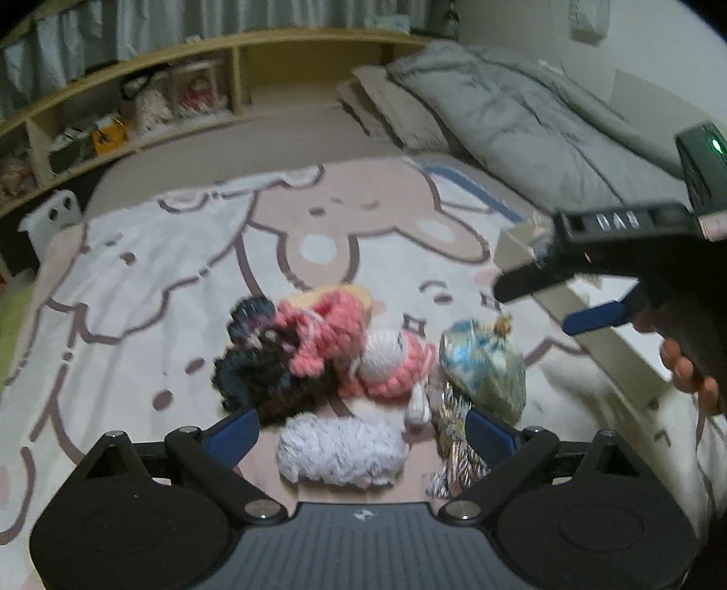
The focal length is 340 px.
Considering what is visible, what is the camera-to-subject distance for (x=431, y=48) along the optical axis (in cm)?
66.3

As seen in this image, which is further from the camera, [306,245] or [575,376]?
[306,245]

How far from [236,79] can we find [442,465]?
1112 mm

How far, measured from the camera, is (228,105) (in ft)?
2.85

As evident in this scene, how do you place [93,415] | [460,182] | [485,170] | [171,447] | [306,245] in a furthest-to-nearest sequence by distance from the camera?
[485,170] > [460,182] > [306,245] > [93,415] > [171,447]

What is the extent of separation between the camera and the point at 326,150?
0.71 meters

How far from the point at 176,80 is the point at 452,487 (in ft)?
4.09

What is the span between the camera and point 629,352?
25.2cm

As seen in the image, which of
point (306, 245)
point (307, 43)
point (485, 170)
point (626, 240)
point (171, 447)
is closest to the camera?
point (171, 447)

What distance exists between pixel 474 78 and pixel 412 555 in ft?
3.31

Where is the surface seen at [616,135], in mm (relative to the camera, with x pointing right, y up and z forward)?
(664, 511, 580)

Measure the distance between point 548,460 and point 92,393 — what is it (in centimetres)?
33.1

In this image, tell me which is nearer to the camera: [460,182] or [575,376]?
[575,376]

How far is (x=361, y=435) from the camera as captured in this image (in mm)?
199

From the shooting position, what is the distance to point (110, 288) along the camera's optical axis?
329 millimetres

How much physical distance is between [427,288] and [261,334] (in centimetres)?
20.7

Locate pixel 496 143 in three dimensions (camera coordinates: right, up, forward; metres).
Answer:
(0.302, 0.419, 0.630)

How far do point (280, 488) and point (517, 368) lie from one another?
0.20 meters

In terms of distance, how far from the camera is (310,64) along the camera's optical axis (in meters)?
1.01

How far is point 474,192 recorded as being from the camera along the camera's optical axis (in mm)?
547

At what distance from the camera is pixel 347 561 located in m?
0.05

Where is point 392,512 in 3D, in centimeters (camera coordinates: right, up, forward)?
(0.6, -3.6, 6.0)

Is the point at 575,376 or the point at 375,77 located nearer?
the point at 575,376
